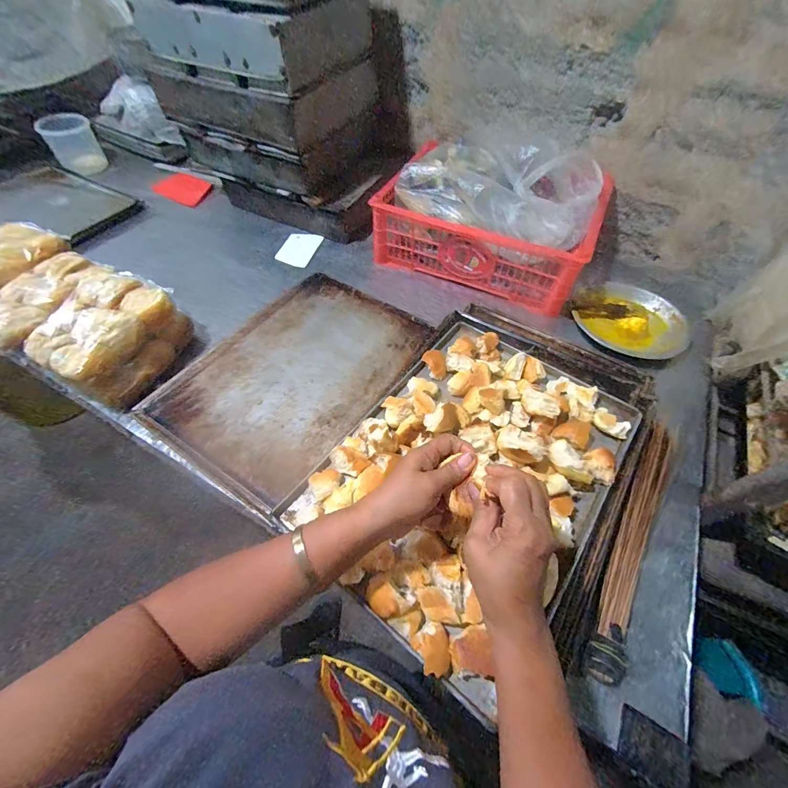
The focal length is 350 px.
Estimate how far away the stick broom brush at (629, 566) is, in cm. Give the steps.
Edges: (658, 422), (602, 683)
Actual span across the line of sight ≈ 35.6 cm
Apparent span = √((658 − 602)² + (683 − 422)²) = 267 px
Distance from the camera = focal length × actual span ÷ apparent span = 350 × 35.6 ÷ 267 = 46.7 cm
